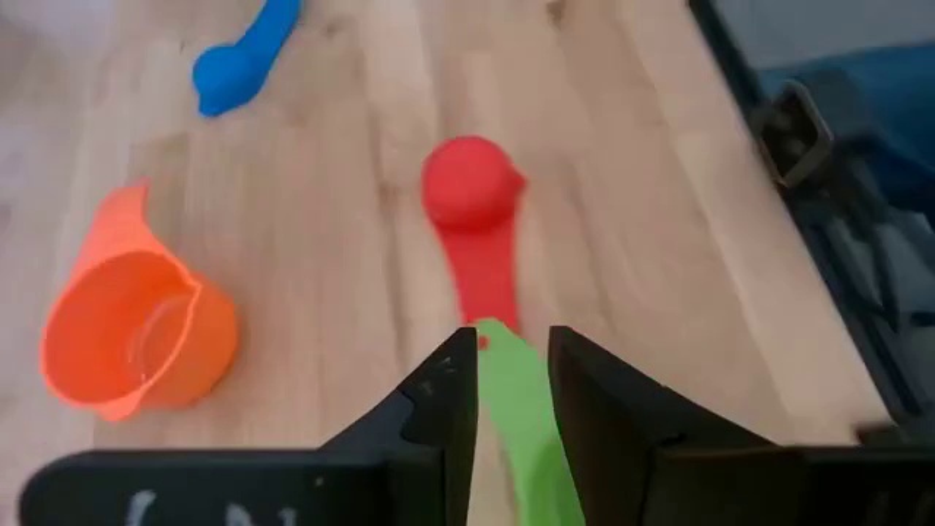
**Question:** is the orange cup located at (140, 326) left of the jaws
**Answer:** yes

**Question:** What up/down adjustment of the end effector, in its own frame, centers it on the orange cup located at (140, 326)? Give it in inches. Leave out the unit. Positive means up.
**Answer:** -2.9

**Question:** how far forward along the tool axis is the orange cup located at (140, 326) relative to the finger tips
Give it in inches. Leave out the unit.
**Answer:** 6.1

